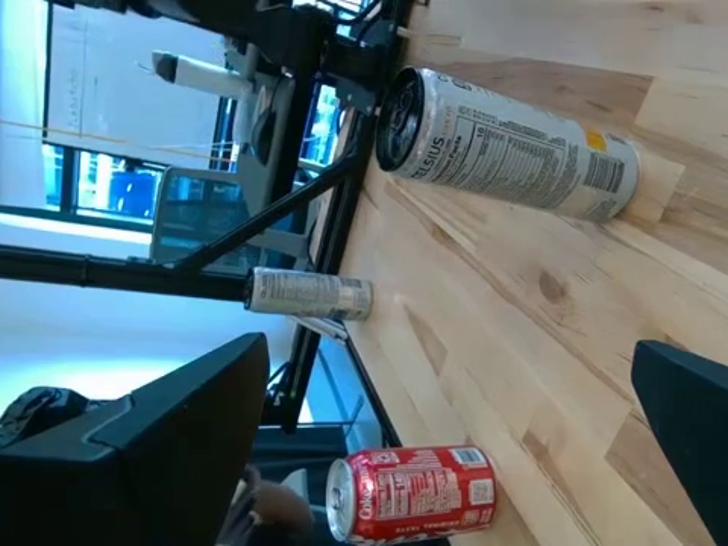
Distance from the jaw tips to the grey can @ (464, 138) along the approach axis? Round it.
16 cm.
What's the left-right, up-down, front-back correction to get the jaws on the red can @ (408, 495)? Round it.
Left: 1 cm; down: 21 cm; forward: 17 cm.
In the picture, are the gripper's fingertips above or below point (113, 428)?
Above.
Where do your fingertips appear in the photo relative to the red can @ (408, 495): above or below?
Above.
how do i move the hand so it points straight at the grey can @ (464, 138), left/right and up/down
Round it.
Right: 1 cm; up: 3 cm.
